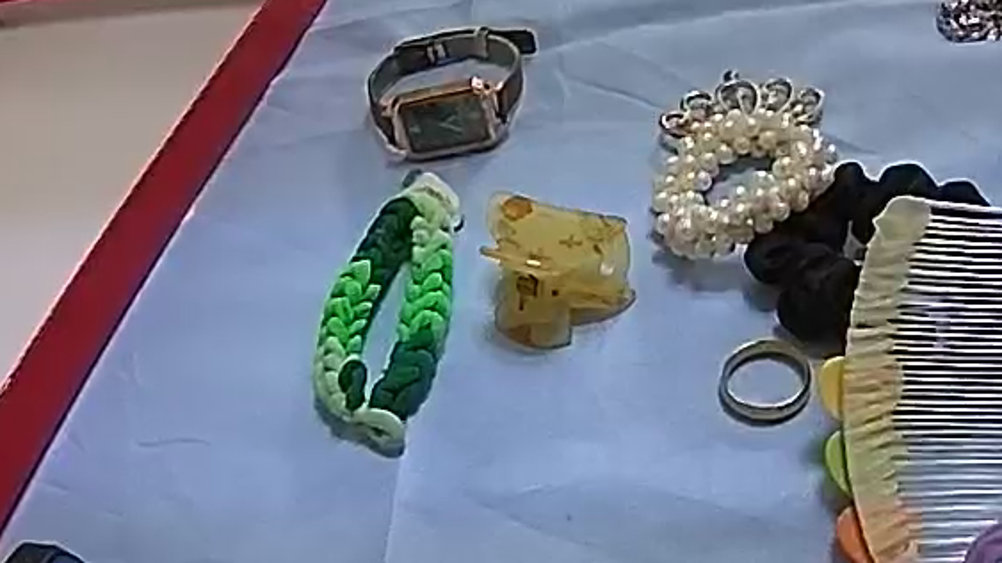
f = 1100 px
Question: If the comb and the watch were lined up directly in front of the lens without changing how far each is from it, which would stay fully visible, the comb or the watch?
Answer: the comb

Question: When the watch is spotted after the comb during a straight side-to-side glance across the photo, toward which side, right or left, is the glance moving?
Answer: left

Question: Counting the black scrunchie and the watch, how many lie further left in the image than the watch: one or none?
Answer: none

Question: Reading the photo as a north-up map, which of the comb or the watch would you reach first when walking in from its northern edge?
Answer: the watch

